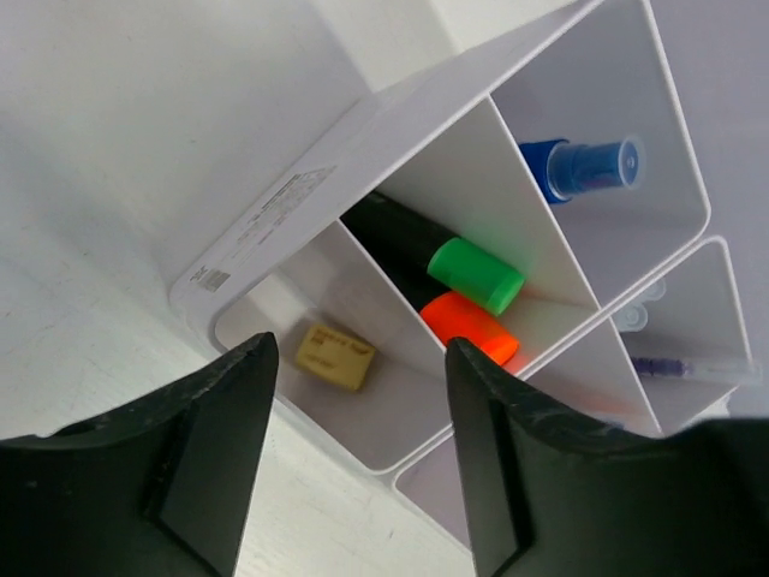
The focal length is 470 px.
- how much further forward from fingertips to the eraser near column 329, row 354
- About 0.034 m along the axis.
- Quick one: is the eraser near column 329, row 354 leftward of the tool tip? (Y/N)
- Y
